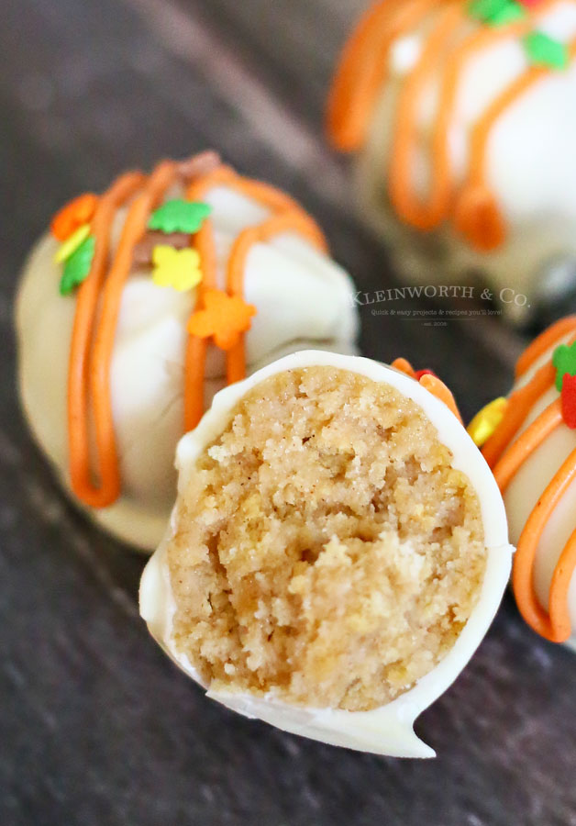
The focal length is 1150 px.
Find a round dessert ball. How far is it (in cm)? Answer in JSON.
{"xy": [330, 552], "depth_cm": 10.3}
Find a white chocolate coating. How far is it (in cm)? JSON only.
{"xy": [426, 689], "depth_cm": 10.4}
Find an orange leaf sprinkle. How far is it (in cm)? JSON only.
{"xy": [222, 318], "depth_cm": 11.9}
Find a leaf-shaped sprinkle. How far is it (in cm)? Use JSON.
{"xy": [179, 216], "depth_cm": 12.6}
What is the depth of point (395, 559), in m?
0.102
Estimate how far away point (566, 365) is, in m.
0.114
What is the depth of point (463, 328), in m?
0.161
